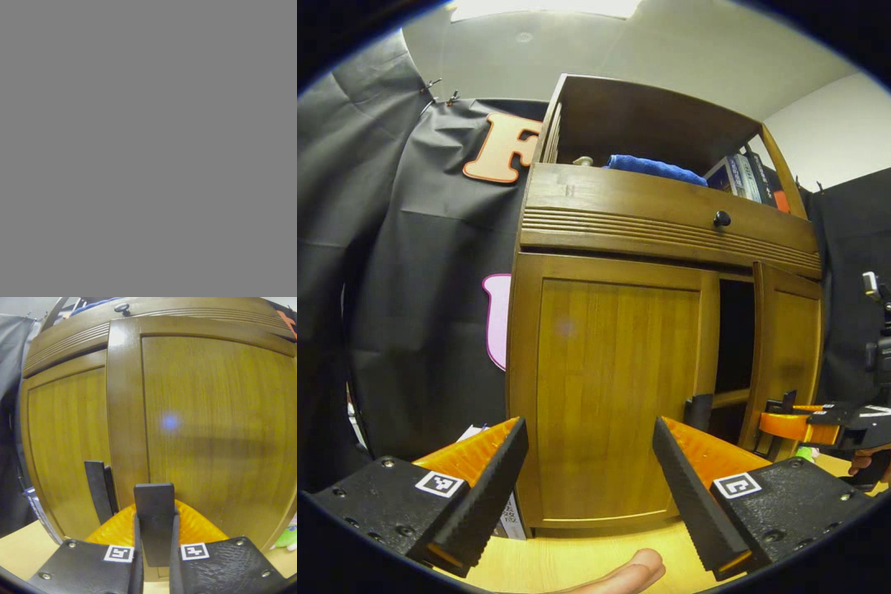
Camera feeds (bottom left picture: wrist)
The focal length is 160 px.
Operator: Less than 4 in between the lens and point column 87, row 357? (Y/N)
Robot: N
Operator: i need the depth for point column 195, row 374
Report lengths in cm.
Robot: 14.5 cm from the camera.
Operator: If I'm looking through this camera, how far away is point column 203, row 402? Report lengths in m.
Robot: Its depth is about 0.151 m.
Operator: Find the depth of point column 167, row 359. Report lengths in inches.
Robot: Approximately 5.6 in.
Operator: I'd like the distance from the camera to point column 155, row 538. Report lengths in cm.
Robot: About 11.6 cm.
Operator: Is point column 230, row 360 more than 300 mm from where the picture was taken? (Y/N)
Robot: N
